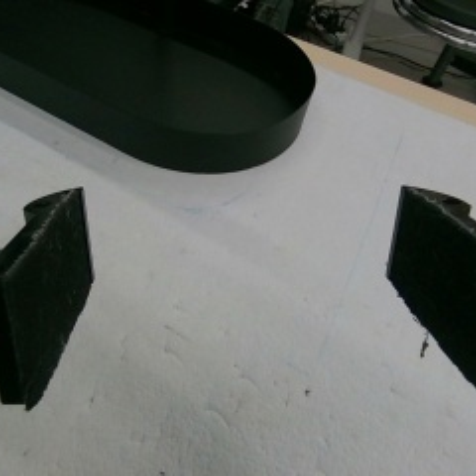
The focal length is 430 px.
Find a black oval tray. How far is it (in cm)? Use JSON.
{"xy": [173, 76], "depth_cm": 31.8}
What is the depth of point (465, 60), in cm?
174.1
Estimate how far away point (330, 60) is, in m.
0.378
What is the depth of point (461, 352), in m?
0.086
